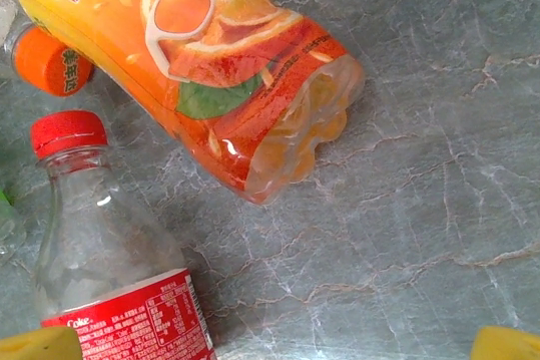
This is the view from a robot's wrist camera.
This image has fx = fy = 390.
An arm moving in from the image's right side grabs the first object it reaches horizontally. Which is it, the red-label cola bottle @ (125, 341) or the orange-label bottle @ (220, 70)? the orange-label bottle
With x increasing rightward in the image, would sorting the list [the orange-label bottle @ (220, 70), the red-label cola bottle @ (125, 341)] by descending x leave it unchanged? yes
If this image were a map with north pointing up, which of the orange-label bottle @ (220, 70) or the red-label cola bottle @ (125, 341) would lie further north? the orange-label bottle
